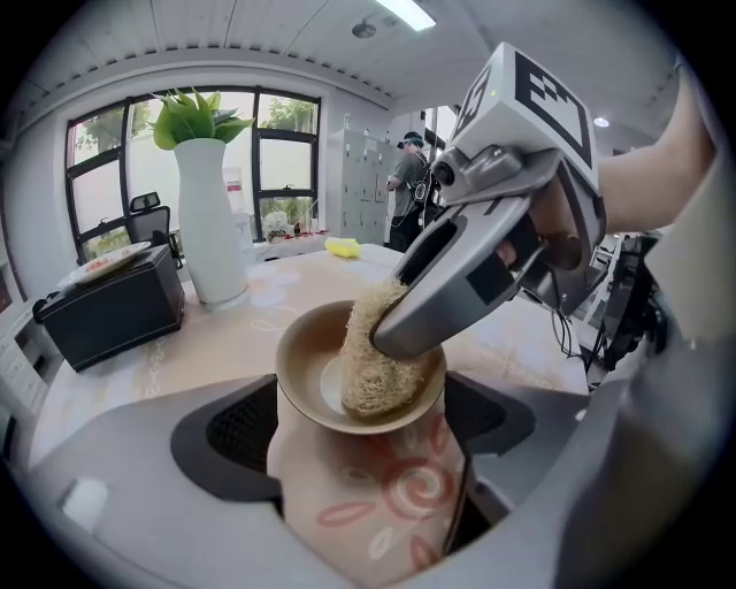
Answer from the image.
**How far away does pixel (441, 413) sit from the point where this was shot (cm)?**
11.3 cm.

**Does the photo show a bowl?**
Yes.

